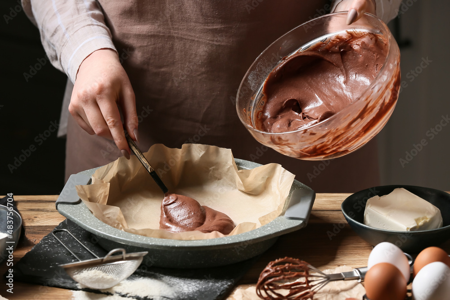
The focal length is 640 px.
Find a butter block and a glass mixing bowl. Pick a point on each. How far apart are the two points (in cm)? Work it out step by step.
Butter block: at (402, 212), depth: about 69.8 cm
Glass mixing bowl: at (343, 121), depth: about 65.2 cm
Gap across the image: about 12.2 cm
Depth gap = 69.8 - 65.2 = 4.6 cm
Straight-line distance = sqrt(gap across the image^2 + depth gap^2) = sqrt(12.2^2 + 4.6^2) = 13.0 cm
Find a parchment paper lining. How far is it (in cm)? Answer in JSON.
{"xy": [191, 180], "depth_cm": 90.0}
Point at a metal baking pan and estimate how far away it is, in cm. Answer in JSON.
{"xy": [191, 247], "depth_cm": 65.3}
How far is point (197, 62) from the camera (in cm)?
91.1
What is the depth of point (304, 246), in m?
0.734
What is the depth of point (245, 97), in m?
0.753
